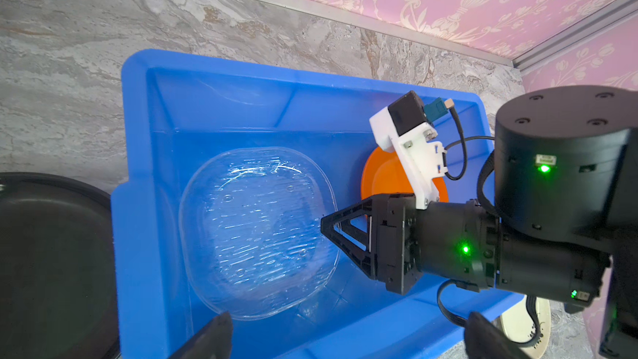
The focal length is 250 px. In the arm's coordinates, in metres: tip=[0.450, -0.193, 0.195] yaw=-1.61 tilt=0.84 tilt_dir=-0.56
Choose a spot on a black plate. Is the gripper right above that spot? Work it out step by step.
Black plate: pixel (59, 335)
Where the gripper would land: (259, 280)
Error right in the picture ~ -0.133 m
Error up in the picture ~ -0.026 m
Picture right, in the arm's axes = (cos(yaw), sin(yaw)) = (cos(-1.61), sin(-1.61)) = (-0.039, -0.999)
Picture up, in the arm's axes = (-sin(yaw), cos(yaw)) = (0.999, -0.039)
Move = error right * picture right + error up * picture up = -0.133 * (-0.039, -0.999) + (-0.026) * (0.999, -0.039) = (-0.021, 0.134) m
Goal = tip + move = (0.450, -0.193) + (-0.021, 0.134) = (0.429, -0.059) m
Length of the move = sqrt((-0.021)**2 + 0.134**2) = 0.136 m
Lined up (within 0.02 m)? 0.136 >= 0.02, so no
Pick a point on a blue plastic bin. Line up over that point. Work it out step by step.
Blue plastic bin: pixel (327, 353)
Where the gripper would land: (259, 280)
Error right in the picture ~ 0.059 m
Error up in the picture ~ -0.061 m
Picture right, in the arm's axes = (cos(yaw), sin(yaw)) = (cos(-1.61), sin(-1.61)) = (-0.039, -0.999)
Picture up, in the arm's axes = (-sin(yaw), cos(yaw)) = (0.999, -0.039)
Move = error right * picture right + error up * picture up = 0.059 * (-0.039, -0.999) + (-0.061) * (0.999, -0.039) = (-0.063, -0.057) m
Goal = tip + move = (0.450, -0.193) + (-0.063, -0.057) = (0.387, -0.250) m
Length of the move = sqrt((-0.063)**2 + (-0.057)**2) = 0.085 m
Lined up before moving (within 0.02 m)? 0.085 >= 0.02, so no
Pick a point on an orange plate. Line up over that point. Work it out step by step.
Orange plate: pixel (376, 182)
Where the gripper would land: (259, 280)
Error right in the picture ~ 0.132 m
Error up in the picture ~ 0.103 m
Picture right, in the arm's axes = (cos(yaw), sin(yaw)) = (cos(-1.61), sin(-1.61)) = (-0.039, -0.999)
Picture up, in the arm's axes = (-sin(yaw), cos(yaw)) = (0.999, -0.039)
Move = error right * picture right + error up * picture up = 0.132 * (-0.039, -0.999) + 0.103 * (0.999, -0.039) = (0.098, -0.136) m
Goal = tip + move = (0.450, -0.193) + (0.098, -0.136) = (0.548, -0.329) m
Length of the move = sqrt(0.098**2 + (-0.136)**2) = 0.168 m
Lined up before moving (within 0.02 m)? 0.168 >= 0.02, so no
